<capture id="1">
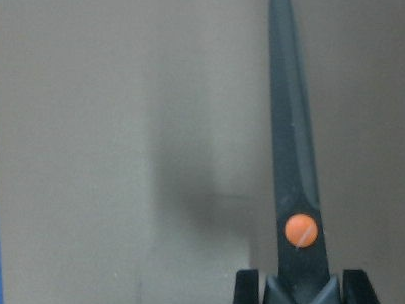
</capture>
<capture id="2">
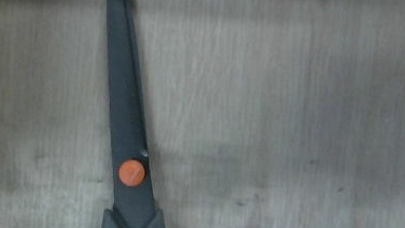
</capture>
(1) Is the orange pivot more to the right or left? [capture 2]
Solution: Left.
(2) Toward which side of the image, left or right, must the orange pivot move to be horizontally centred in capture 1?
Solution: Left.
